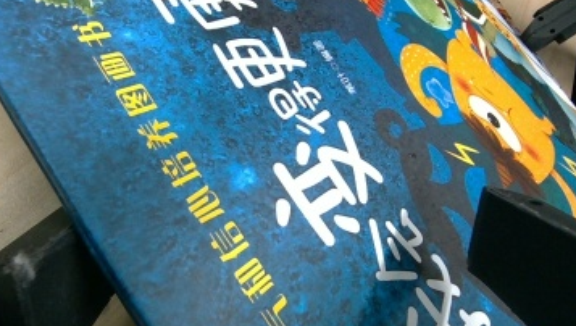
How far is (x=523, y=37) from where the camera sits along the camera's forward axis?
250 millimetres

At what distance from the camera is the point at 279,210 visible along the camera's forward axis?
80 millimetres

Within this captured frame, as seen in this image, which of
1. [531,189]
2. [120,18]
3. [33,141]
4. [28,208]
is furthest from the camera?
[531,189]

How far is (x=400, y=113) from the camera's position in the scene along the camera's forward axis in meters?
0.13

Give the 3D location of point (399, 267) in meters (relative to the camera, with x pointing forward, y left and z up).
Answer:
(0.090, -0.028, -0.027)

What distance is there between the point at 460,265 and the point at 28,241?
0.10 metres

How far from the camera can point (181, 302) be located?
60 mm

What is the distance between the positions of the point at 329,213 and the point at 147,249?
0.143ft

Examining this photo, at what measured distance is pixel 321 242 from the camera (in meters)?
0.08

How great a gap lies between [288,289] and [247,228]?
0.050 feet

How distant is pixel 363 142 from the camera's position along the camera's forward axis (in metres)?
0.10

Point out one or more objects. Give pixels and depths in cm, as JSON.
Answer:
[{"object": "blue cover", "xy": [249, 181], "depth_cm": 7.9}]

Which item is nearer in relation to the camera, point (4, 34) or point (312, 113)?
point (4, 34)

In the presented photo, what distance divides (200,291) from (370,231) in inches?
1.83

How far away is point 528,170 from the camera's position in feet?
0.55

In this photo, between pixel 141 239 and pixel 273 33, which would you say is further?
pixel 273 33

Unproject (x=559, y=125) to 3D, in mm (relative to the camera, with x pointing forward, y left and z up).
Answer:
(214, -158, 22)

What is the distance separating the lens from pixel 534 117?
0.662 ft
